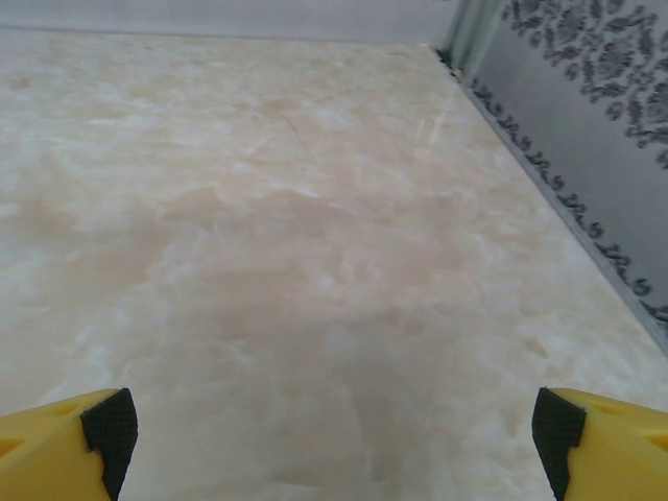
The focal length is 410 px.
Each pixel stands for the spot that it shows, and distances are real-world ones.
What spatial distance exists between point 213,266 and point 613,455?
7.73 inches

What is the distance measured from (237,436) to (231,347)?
42 mm

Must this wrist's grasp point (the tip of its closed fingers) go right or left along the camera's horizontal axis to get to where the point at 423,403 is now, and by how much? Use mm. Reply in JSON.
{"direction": "right", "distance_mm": 42}

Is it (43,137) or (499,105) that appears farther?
(499,105)

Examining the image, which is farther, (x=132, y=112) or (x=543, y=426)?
(x=132, y=112)

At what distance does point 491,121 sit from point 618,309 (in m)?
0.197

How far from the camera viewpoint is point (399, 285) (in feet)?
0.783

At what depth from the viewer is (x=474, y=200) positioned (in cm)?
29.7

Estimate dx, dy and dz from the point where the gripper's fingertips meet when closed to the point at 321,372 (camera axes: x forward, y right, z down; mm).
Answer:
(105, -7, 21)

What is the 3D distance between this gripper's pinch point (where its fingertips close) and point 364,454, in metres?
0.100

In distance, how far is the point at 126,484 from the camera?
157mm

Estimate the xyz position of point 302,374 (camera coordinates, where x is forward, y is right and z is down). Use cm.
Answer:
(19.7, -1.5, 5.7)

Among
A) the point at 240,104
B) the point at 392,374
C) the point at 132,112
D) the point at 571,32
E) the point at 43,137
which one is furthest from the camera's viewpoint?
the point at 571,32

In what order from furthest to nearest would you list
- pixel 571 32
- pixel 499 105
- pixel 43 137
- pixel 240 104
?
pixel 499 105 → pixel 571 32 → pixel 240 104 → pixel 43 137

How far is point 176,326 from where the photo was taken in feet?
0.660

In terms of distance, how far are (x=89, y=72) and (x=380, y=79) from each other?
0.810 ft

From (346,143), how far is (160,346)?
0.200m

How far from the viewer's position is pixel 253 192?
0.874 ft

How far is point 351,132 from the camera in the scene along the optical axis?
1.073 ft

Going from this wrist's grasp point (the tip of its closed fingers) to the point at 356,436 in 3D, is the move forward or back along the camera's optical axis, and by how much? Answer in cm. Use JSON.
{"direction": "forward", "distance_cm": 8.9}

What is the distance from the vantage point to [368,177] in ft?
0.966

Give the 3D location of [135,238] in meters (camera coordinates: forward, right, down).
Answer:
(0.229, -0.112, -0.009)

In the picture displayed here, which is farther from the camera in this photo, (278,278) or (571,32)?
(571,32)

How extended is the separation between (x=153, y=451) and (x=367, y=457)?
0.293 feet

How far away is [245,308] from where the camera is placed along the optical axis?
213 millimetres

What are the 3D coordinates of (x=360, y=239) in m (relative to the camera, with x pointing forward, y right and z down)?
(0.256, 0.016, -0.010)

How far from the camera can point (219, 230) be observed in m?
0.243
